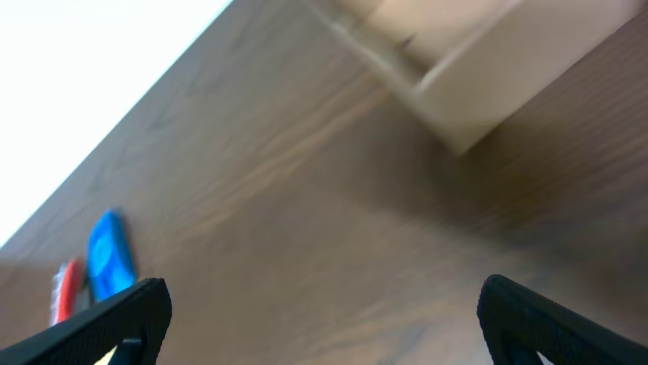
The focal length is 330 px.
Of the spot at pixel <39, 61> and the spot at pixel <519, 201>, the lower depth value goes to the spot at pixel <519, 201>.
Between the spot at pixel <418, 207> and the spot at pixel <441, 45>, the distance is 14.3 centimeters.
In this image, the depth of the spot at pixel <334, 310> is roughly 27.1 centimeters.
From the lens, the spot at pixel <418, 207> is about 25.6 centimeters away.
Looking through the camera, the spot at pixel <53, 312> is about 53.8 centimeters away.
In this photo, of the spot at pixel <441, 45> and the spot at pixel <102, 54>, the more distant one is the spot at pixel <102, 54>.
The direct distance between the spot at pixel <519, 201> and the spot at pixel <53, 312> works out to 69.0 centimeters.
